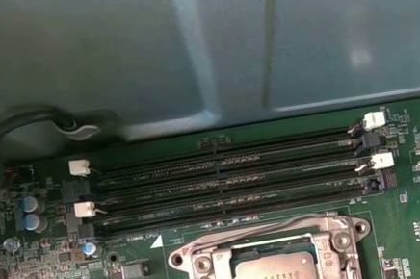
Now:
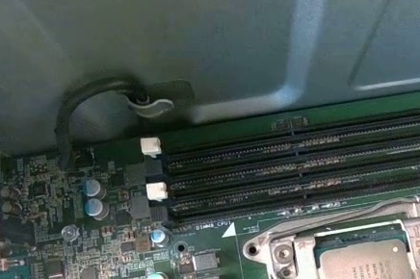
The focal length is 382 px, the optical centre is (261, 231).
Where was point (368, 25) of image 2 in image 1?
[261, 66]
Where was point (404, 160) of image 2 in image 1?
[318, 177]
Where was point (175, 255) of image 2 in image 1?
[108, 264]
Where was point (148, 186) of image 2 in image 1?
[76, 205]
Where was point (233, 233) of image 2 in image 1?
[160, 244]
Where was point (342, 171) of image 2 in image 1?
[260, 188]
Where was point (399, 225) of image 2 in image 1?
[309, 238]
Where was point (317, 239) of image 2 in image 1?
[234, 250]
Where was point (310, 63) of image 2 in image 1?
[219, 93]
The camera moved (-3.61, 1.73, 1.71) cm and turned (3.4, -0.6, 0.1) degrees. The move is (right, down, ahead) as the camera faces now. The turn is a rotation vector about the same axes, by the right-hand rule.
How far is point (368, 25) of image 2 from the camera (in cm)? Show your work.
Match in image 1: (261, 66)
Lens distortion: small
Corrected for the turn = (261, 66) rotated by (-3.4, 0.6, -0.1) degrees = (265, 92)
Shift in x = 265 - 368 = -103 px
Pixels from centre = 265 - 261 = 4 px
Depth = (focal length * move right - pixels from centre * move ahead) / shift = (382 * (-3.61) - 4 * 1.71) / (-103) = (-1379.02 - 6.84) / (-103) = -1385.86 / (-103) = 13.5 cm
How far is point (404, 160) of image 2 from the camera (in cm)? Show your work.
Match in image 1: (318, 177)
Lens distortion: small
Corrected for the turn = (318, 177) rotated by (-3.4, 0.6, -0.1) degrees = (322, 200)
Shift in x = 322 - 404 = -82 px
Pixels from centre = 322 - 261 = 61 px
Depth = (focal length * move right - pixels from centre * move ahead) / shift = (382 * (-3.61) - 61 * 1.71) / (-82) = (-1379.02 - 104.31) / (-82) = -1483.33 / (-82) = 18.1 cm
